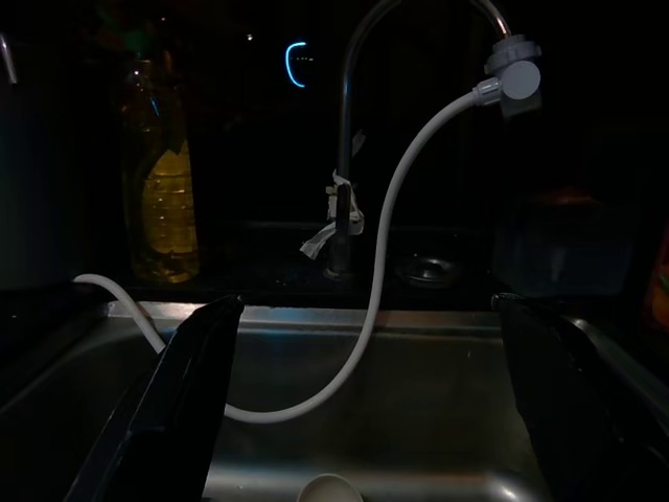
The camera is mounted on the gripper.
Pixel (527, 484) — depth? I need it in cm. 44.9 cm
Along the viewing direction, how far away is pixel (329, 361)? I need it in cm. 44.5 cm
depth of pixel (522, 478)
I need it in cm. 45.3 cm
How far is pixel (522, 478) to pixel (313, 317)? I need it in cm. 28.3 cm
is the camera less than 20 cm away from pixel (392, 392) No
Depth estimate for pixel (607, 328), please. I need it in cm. 41.5 cm
